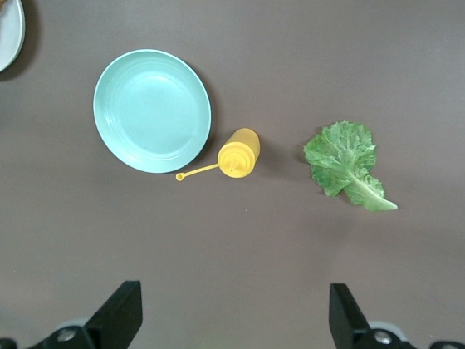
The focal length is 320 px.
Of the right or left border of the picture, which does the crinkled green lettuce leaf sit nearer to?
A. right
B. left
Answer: A. right
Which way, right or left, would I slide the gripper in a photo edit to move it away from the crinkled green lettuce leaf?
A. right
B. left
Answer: B. left
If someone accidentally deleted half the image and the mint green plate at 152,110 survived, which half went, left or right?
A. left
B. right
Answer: B. right
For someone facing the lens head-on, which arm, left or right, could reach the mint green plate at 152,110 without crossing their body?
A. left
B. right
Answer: B. right
